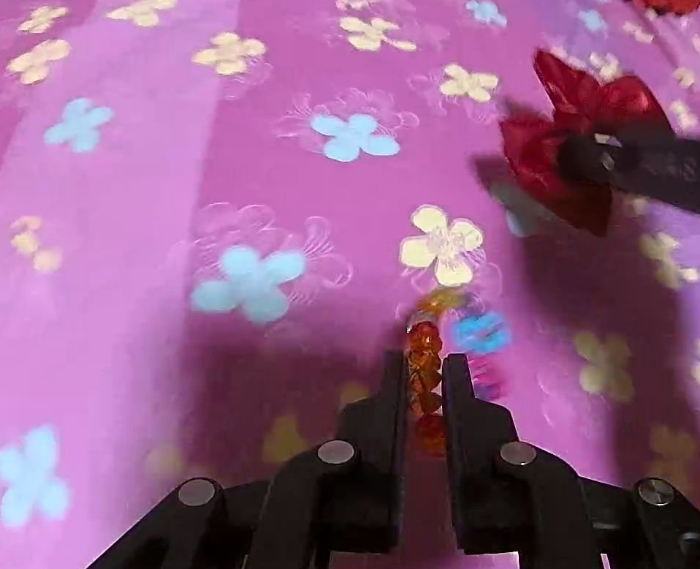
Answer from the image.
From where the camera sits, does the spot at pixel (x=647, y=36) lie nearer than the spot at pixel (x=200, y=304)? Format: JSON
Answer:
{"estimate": false}
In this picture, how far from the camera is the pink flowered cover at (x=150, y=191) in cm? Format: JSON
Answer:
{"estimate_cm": 18}
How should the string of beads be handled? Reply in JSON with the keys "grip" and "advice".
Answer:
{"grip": "gentle but secure", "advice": "Lift it slowly and avoid pulling hard, so the string does not snap or slip away."}
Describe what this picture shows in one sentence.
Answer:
A black gripper holds a string of colourful beads over a pink cloth printed with yellow and blue flowers, while another black tool at the right holds a shiny red flower-like object.
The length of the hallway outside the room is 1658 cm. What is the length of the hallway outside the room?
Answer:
The hallway outside the room is 1658 cm long.
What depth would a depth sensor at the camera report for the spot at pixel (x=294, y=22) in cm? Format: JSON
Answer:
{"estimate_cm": 25}
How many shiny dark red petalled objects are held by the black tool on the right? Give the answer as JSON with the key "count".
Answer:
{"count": 1}
